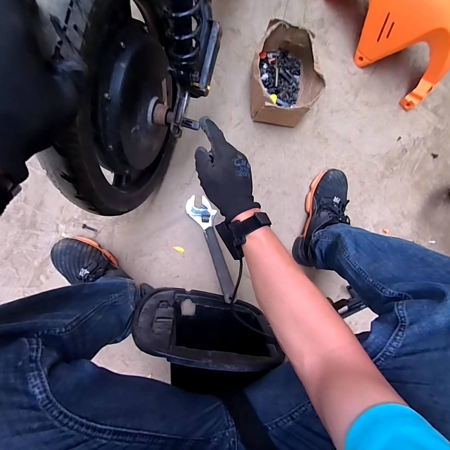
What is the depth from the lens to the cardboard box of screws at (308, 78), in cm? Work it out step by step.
Opposite edges: (286, 21), (286, 127)
Actual size across the line of sight ≈ 26.8 cm
Apparent size = 127 - 21 = 106 px
Focal length ≈ 230 px
Depth = focal length × actual size / apparent size = 230 × 26.8 / 106 = 58.2 cm
